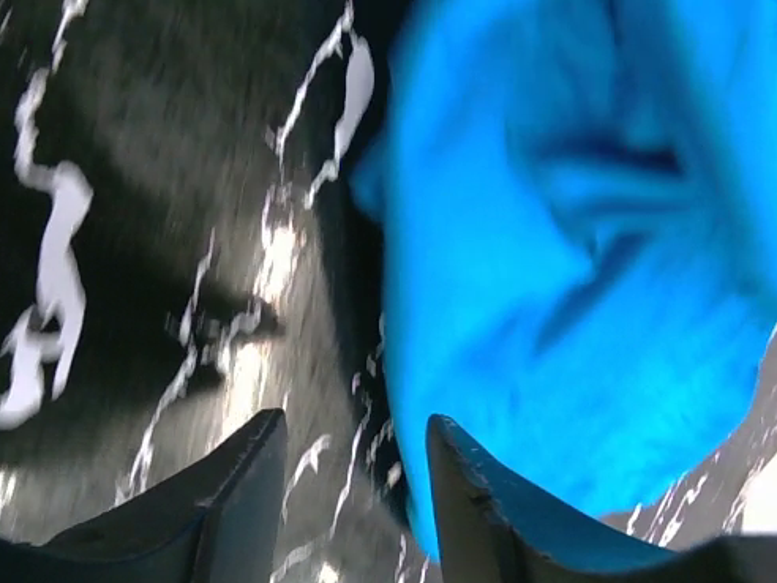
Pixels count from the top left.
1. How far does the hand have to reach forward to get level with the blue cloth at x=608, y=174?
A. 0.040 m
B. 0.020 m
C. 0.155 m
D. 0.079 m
D
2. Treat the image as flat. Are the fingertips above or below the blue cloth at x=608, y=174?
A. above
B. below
B
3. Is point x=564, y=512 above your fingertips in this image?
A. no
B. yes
A
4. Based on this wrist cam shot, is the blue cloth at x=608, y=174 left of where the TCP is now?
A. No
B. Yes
A
